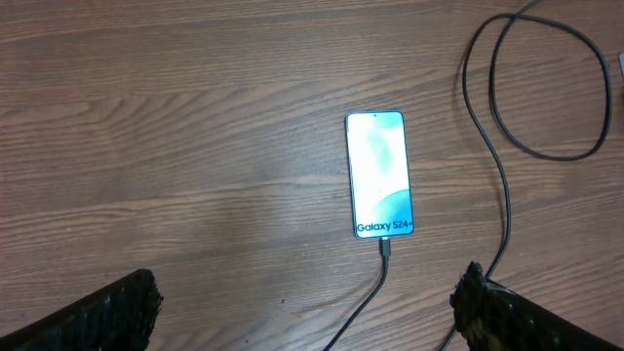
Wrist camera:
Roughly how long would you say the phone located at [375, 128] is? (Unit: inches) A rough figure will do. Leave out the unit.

6

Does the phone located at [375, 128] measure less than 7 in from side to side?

Yes.

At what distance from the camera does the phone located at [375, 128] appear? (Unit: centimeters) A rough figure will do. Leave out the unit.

40

